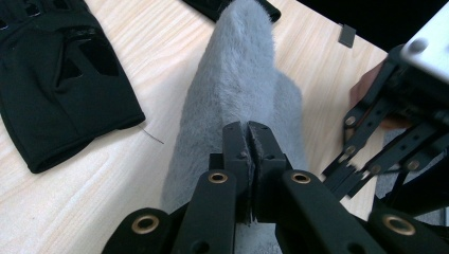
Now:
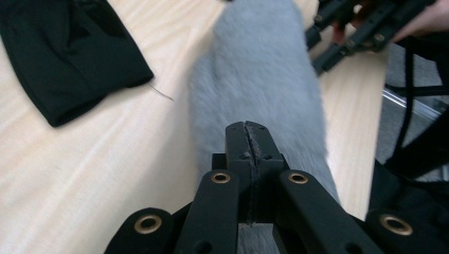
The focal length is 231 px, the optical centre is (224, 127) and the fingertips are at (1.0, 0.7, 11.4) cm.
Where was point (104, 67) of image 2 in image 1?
[93, 108]
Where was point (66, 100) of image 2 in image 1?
[49, 144]
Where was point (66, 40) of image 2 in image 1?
[56, 79]
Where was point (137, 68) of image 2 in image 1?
[127, 108]
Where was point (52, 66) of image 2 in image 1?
[38, 106]
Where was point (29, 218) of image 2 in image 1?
out of view
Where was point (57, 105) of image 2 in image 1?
[39, 150]
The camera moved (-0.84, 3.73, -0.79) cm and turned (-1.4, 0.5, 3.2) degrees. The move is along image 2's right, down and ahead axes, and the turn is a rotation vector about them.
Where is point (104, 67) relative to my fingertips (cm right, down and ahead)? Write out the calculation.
In image 1: (93, 108)
Lens distortion: small
With the camera's turn undone = (93, 108) rotated by (1.4, -0.5, -3.2) degrees = (89, 110)
Disparity in y = 110 - 67 = 43 px
Pixels from centre = 110 - 127 = -17 px
Depth = (focal length * move down - pixels from centre * move ahead) / disparity = (231 * 3.73 - (-17) * (-0.79)) / 43 = (861.63 - 13.43) / 43 = 848.2 / 43 = 19.7 cm
Right of the camera ≈ -10.4 cm
Down from the camera ≈ -5.2 cm
From the fingertips = (right, down, depth) - fingertips = (-10.4, -5.2, 19.7) - (1.0, 0.7, 11.4) = (-11.4, -5.9, 8.3) cm
Between the fingers? no
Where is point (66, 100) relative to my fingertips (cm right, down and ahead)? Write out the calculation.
In image 1: (49, 144)
Lens distortion: small
With the camera's turn undone = (49, 144) rotated by (1.4, -0.5, -3.2) degrees = (47, 148)
Disparity in y = 148 - 100 = 48 px
Pixels from centre = 148 - 127 = 21 px
Depth = (focal length * move down - pixels from centre * move ahead) / disparity = (231 * 3.73 - 21 * (-0.79)) / 48 = (861.63 - (-16.59)) / 48 = 878.22 / 48 = 18.3 cm
Right of the camera ≈ -12.7 cm
Down from the camera ≈ -2.2 cm
From the fingertips = (right, down, depth) - fingertips = (-12.7, -2.2, 18.3) - (1.0, 0.7, 11.4) = (-13.7, -2.9, 6.9) cm
Between the fingers? no
